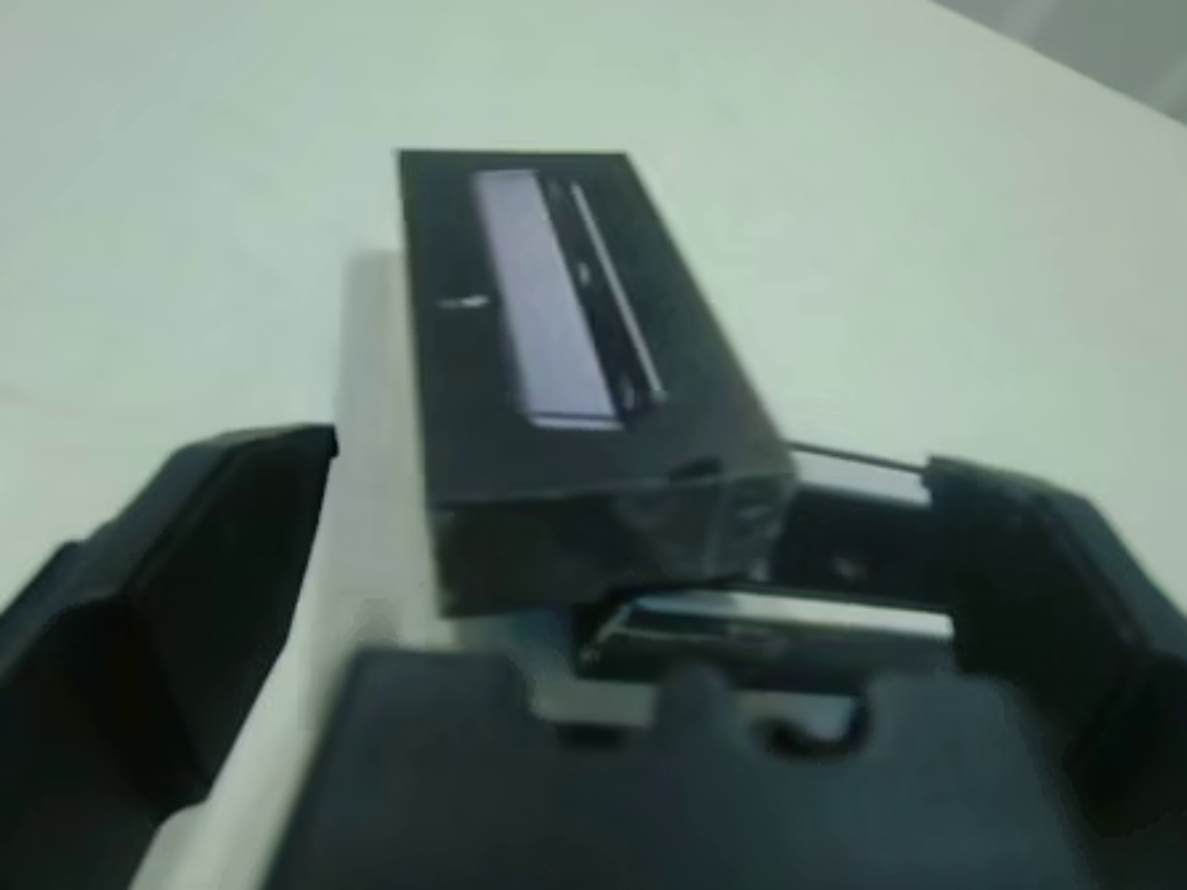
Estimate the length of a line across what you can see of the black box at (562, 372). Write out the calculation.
True size ≈ 5.2 cm
Endpoints: (419, 385), (734, 357)
Apparent size = √((734 - 419)² + (385 - 357)²) = 316 px
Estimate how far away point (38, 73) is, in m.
0.177
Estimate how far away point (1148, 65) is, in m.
2.514
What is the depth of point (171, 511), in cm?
7.7
